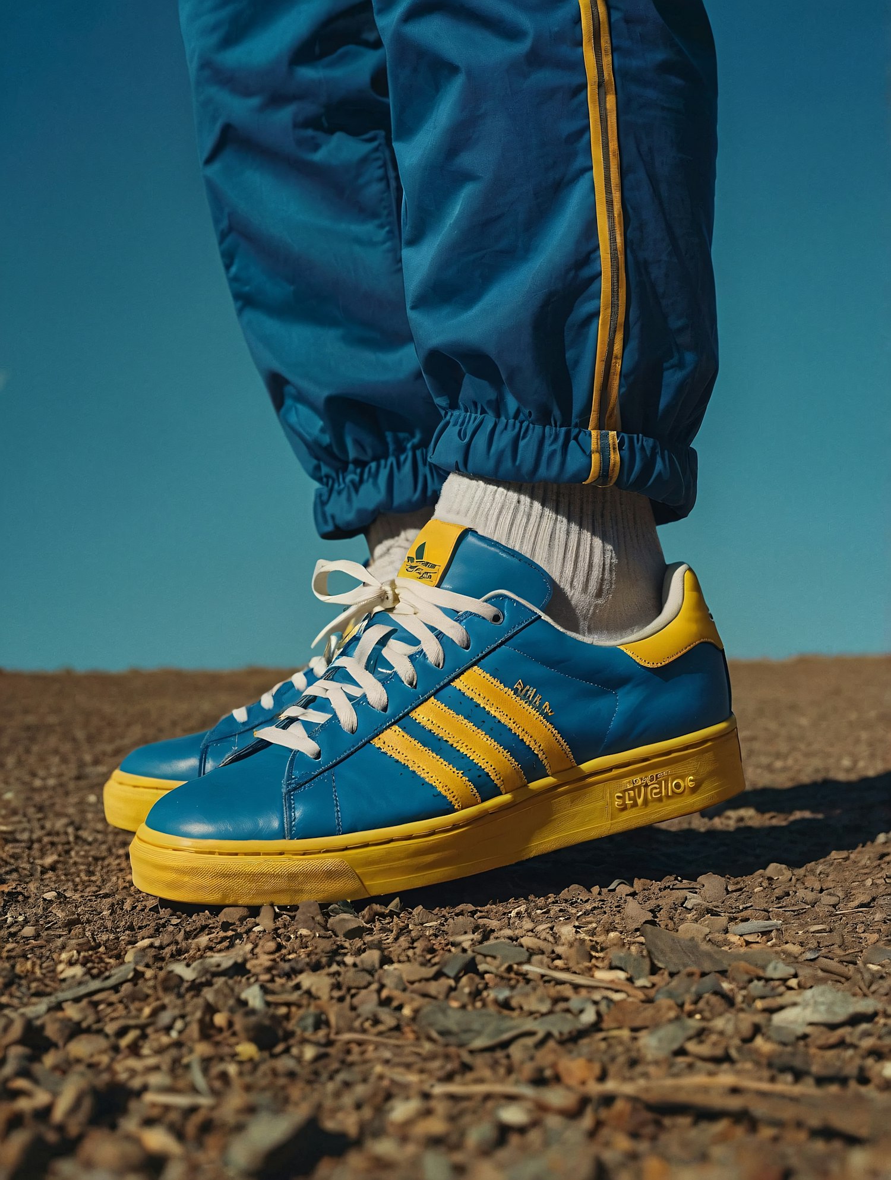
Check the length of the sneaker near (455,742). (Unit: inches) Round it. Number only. 12
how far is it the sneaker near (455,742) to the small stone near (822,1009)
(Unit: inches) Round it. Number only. 9
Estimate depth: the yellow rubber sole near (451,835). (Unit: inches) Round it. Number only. 26
